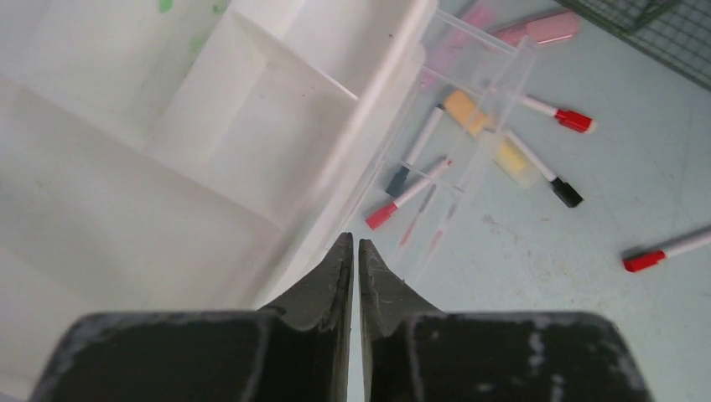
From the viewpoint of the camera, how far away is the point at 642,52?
35.1 centimetres

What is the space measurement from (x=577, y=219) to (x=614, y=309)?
0.096 m

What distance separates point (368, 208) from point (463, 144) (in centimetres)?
11.6

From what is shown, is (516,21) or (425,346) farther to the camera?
(516,21)

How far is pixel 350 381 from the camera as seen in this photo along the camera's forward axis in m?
0.370

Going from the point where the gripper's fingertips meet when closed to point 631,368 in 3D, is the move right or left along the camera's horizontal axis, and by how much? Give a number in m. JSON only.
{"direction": "right", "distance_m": 0.025}

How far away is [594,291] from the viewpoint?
13.88 inches

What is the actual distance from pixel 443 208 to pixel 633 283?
198 millimetres

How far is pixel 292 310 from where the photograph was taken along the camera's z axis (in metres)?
0.075

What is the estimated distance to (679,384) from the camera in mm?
345

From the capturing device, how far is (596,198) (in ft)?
1.161

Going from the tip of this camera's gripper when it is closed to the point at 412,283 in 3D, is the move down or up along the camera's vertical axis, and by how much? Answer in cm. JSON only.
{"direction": "down", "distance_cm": 6.5}

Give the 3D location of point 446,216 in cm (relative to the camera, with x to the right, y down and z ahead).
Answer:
(9.1, 1.4, 36.6)

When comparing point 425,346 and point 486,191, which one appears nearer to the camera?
point 425,346

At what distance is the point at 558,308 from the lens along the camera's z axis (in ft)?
1.165

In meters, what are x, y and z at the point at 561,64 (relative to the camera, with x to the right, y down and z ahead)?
(0.205, -0.138, 0.359)

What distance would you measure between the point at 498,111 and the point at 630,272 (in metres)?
0.205

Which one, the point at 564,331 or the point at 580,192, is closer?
the point at 564,331

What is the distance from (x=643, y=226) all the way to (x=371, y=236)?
268 millimetres

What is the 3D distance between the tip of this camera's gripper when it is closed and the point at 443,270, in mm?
239

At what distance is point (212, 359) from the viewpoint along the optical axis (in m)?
0.031

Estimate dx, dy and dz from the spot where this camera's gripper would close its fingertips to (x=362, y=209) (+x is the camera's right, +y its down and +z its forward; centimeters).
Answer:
(0.7, -1.0, 22.3)

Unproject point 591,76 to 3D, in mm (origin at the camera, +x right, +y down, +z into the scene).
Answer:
(234, -126, 356)

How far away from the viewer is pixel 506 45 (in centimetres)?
35.8

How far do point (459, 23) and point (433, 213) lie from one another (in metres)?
0.191
